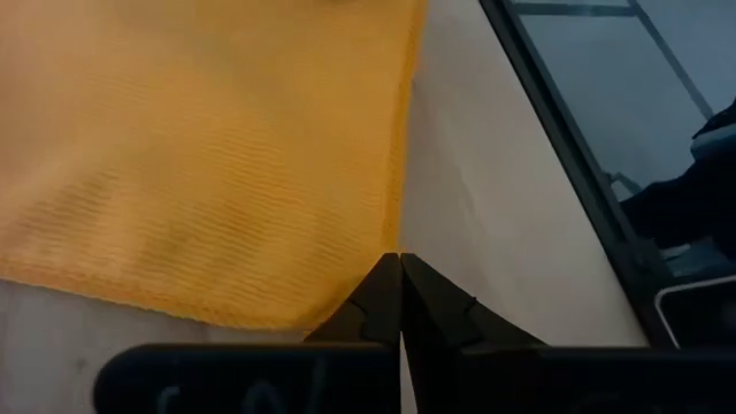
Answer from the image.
the orange towel @ [197, 151] depth estimate - 124 millimetres
closest to lens, the spot at [70, 380] or the spot at [278, 174] - the spot at [70, 380]
depth gap the spot at [473, 273] vs the spot at [76, 204] - 25 millimetres
the spot at [332, 235] camera distance - 125 millimetres
the spot at [278, 174] / the orange towel @ [197, 151] distance - 28 millimetres
the spot at [108, 381] distance from viewpoint - 34 millimetres
